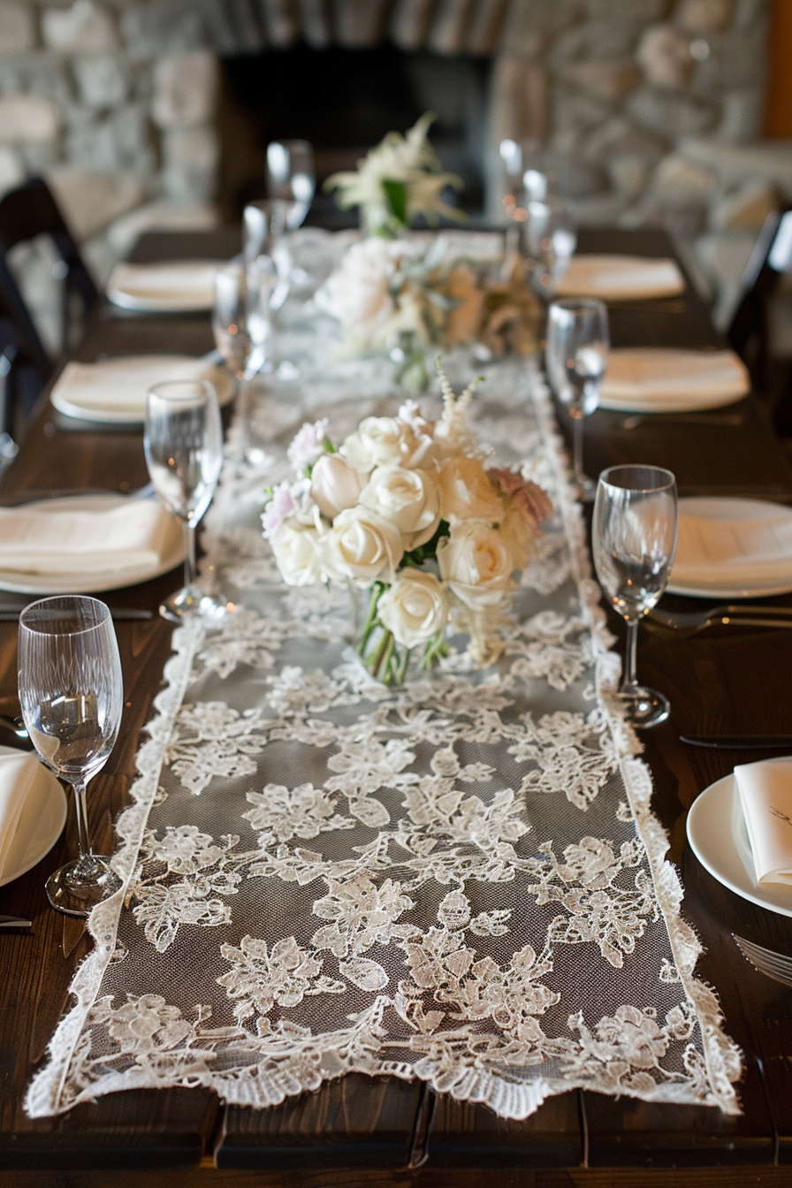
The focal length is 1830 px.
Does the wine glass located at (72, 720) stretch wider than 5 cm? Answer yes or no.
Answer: yes
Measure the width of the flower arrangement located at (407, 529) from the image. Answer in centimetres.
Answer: 20.8 cm
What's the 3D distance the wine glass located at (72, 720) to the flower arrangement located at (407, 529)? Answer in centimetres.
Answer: 31.3 cm
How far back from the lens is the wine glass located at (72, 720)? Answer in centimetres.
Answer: 127.6 cm
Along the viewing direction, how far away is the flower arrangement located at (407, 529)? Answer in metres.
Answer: 1.429 m
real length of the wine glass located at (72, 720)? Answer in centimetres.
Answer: 22.4 cm
